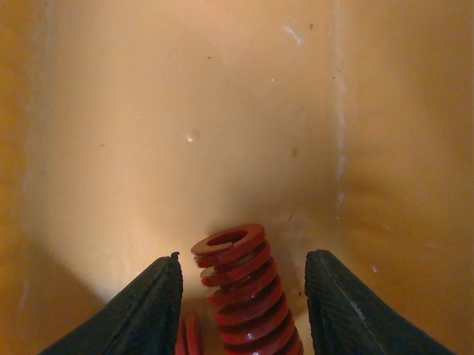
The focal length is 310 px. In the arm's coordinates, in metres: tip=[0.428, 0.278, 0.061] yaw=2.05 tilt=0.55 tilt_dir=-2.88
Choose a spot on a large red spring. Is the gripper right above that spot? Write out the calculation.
Large red spring: at (254, 318)
Going straight down, the gripper lands at: (232, 259)
Gap right in the image ≈ 0.008 m
Gap up in the image ≈ -0.021 m
Image right, in the arm's axes = (cos(yaw), sin(yaw)) = (cos(2.05), sin(2.05)) = (-0.461, 0.887)
Image up, in the arm's axes = (-sin(yaw), cos(yaw)) = (-0.887, -0.461)
Move = gap right * image right + gap up * image up = 0.008 * (-0.461, 0.887) + (-0.021) * (-0.887, -0.461) = (0.015, 0.017) m
Goal = tip + move = (0.428, 0.278) + (0.015, 0.017) = (0.443, 0.295) m
Length of the move = sqrt(0.015^2 + 0.017^2) = 0.023 m
Lined up (within 0.02 m)? 0.023 >= 0.02, so no
